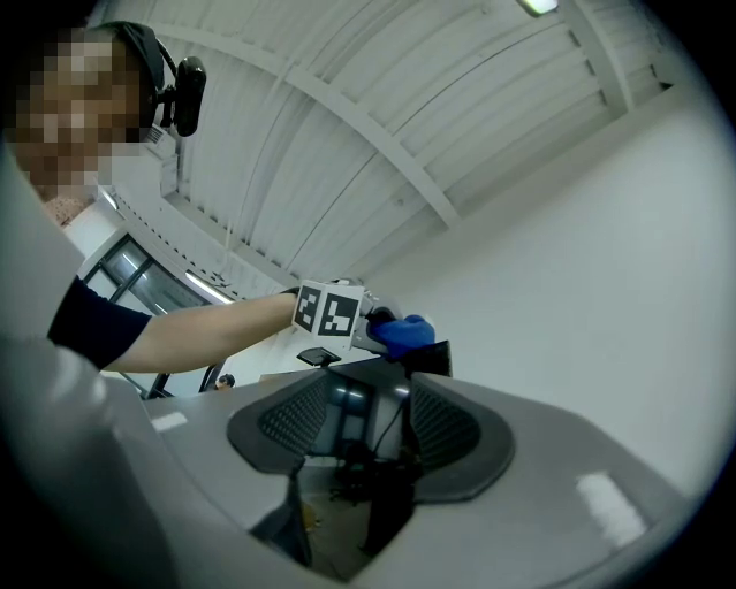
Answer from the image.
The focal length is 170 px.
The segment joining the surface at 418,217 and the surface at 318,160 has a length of 859 mm.
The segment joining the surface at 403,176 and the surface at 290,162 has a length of 846 mm.
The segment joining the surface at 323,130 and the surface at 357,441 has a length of 1501 mm.
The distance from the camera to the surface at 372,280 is 1648 mm.
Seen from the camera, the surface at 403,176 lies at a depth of 1043 mm.
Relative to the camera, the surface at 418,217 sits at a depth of 1253 mm.
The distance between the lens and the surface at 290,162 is 1065 mm.
